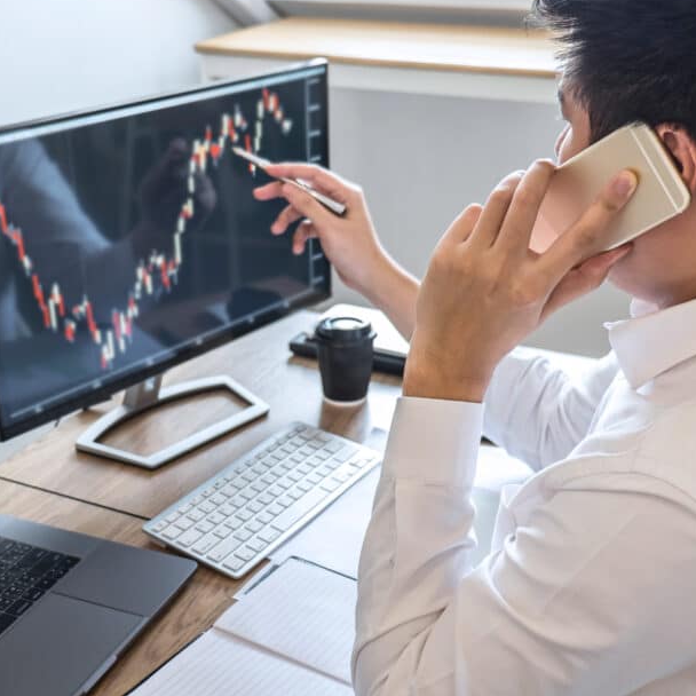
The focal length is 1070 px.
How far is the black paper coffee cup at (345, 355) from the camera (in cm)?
139.8
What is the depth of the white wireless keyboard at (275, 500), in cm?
120.5
